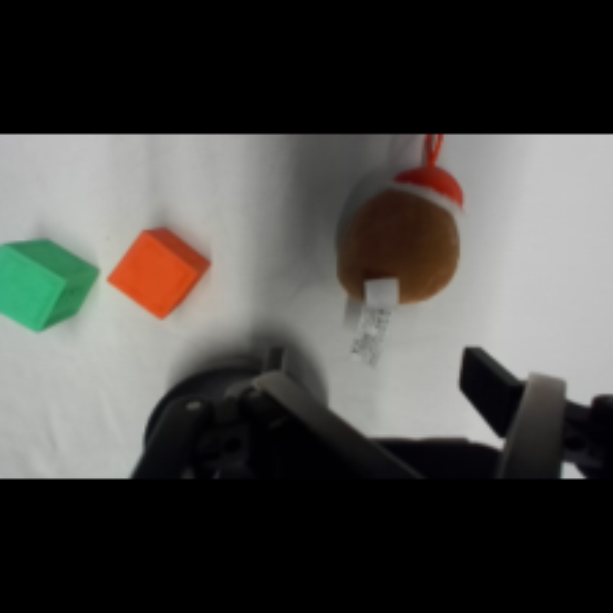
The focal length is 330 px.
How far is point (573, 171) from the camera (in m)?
0.322
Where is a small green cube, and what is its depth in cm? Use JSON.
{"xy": [45, 283], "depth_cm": 27.5}
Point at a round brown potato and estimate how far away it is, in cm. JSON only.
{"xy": [400, 247], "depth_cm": 25.6}
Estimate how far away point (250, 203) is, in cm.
31.4
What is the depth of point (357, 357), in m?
0.287
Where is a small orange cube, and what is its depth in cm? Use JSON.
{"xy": [157, 272], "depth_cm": 27.7}
